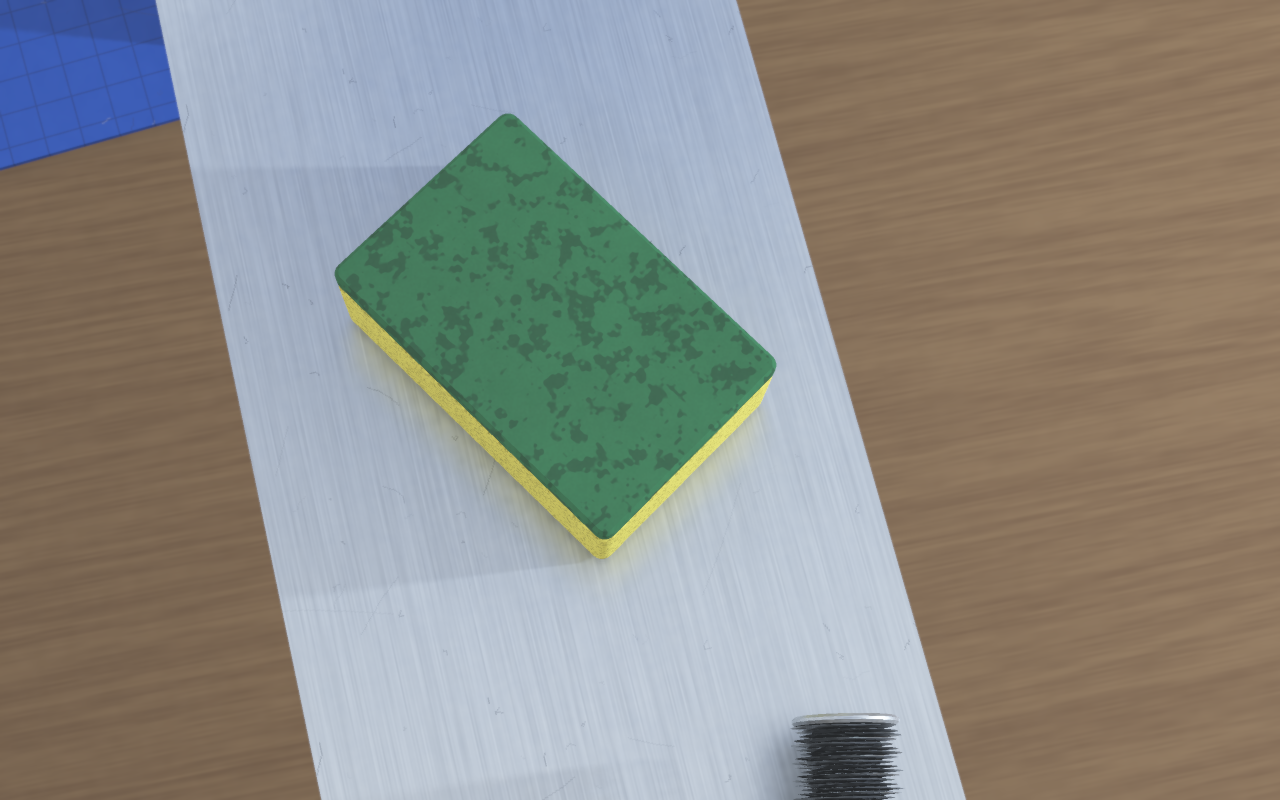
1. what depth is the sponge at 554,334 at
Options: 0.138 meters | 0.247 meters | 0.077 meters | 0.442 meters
0.442 meters
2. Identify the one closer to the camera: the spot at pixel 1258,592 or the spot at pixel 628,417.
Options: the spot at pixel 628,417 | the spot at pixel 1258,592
the spot at pixel 628,417
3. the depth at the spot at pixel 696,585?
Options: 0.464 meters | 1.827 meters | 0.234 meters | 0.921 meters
0.464 meters
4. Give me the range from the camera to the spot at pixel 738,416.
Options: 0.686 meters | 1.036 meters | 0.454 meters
0.454 meters
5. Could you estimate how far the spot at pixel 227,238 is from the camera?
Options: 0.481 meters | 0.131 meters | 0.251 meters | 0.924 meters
0.481 meters
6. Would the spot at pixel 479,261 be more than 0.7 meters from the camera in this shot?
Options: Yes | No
No
